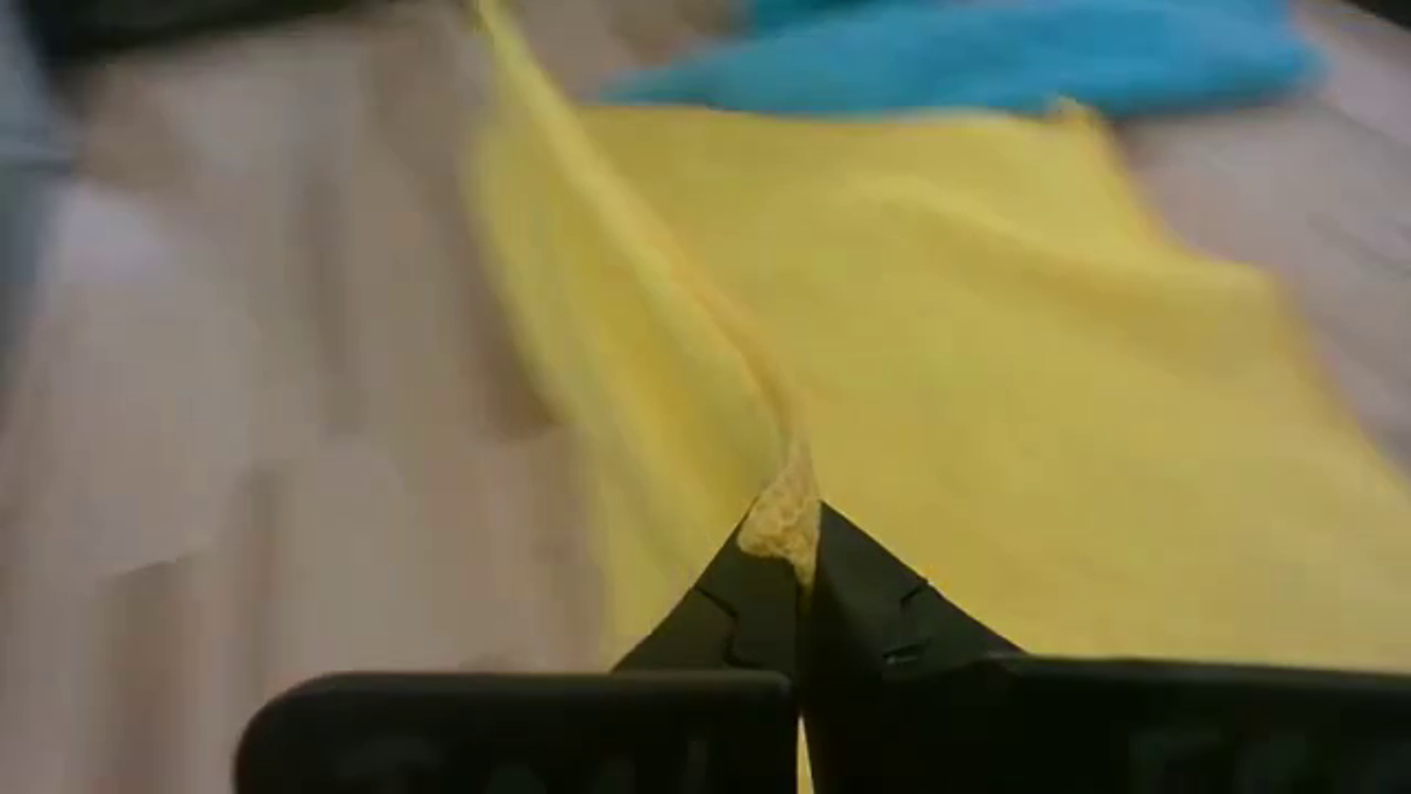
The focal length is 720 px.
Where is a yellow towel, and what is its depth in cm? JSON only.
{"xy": [909, 287], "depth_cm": 28.9}
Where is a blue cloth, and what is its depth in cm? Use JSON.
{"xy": [841, 56], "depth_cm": 35.7}
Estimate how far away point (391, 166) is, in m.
0.367
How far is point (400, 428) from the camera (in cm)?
26.5
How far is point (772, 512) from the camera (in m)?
0.098
